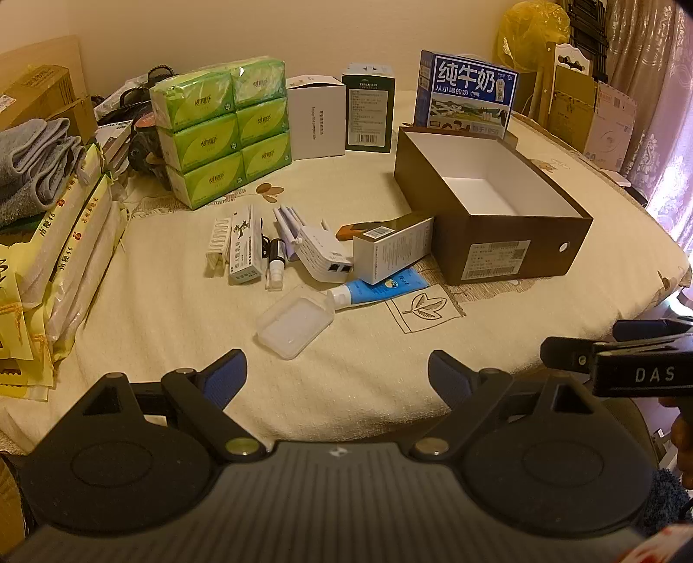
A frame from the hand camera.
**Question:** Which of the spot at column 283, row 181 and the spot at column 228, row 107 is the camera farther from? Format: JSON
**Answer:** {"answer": "spot at column 283, row 181"}

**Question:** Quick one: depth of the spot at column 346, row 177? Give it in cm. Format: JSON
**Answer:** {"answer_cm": 67}

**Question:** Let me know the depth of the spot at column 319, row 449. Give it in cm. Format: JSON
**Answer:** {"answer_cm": 6}

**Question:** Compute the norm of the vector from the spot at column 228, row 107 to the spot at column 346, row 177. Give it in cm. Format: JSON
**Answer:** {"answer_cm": 29}

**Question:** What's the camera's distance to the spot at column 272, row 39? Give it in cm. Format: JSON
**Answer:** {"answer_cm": 105}

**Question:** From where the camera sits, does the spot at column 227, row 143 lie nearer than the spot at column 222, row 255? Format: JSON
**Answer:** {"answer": false}

